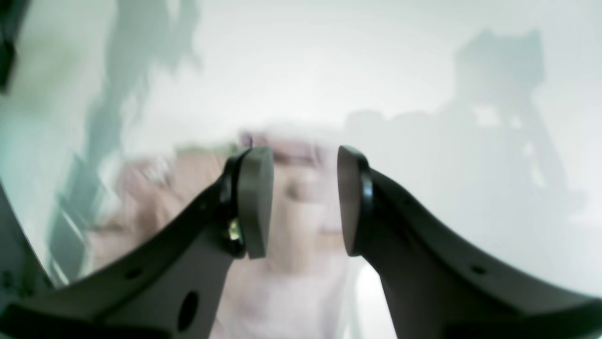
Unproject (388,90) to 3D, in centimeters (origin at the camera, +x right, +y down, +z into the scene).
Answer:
(6.2, -5.7, 18.4)

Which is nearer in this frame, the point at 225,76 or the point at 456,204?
the point at 456,204

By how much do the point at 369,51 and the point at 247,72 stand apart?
10.9 cm

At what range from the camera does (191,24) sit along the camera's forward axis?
26.2 centimetres

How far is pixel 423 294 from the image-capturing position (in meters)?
0.062

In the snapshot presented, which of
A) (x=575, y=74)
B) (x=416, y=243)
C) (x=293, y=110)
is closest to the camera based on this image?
(x=416, y=243)

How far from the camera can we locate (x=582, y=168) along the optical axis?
14.2 centimetres

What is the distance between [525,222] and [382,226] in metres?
0.130

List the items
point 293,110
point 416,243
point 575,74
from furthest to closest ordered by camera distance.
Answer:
point 293,110
point 575,74
point 416,243

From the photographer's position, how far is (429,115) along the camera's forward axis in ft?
0.570

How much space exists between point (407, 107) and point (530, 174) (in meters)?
0.082

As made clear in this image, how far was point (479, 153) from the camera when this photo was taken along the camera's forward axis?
0.162 m

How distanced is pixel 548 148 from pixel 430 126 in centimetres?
6.5

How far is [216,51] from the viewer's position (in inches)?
9.78

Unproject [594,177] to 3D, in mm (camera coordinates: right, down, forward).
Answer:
(162, 4, 140)

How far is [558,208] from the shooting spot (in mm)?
146

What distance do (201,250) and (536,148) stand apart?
7.39 inches

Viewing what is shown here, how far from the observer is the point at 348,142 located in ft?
0.644

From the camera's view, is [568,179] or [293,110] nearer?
[568,179]

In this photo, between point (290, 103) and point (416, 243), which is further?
point (290, 103)

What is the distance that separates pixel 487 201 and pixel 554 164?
1.58 inches

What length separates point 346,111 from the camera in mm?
197

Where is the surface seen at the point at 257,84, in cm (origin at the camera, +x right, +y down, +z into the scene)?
(-3.9, -7.6, 22.9)
